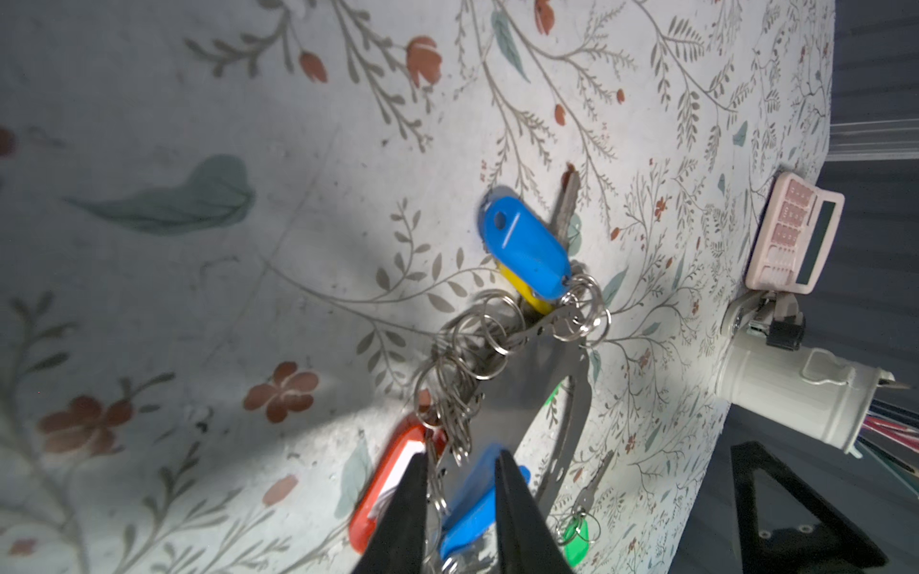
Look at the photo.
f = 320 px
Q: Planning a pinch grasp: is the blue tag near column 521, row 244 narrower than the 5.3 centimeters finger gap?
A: yes
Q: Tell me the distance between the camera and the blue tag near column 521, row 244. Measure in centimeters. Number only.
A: 11.9
